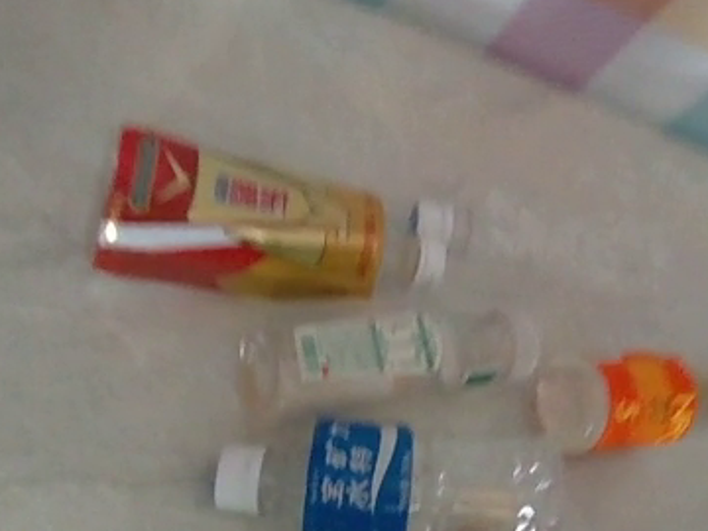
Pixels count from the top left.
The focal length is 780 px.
Verify: width of the green-and-white label > 70 mm?
Answer: no
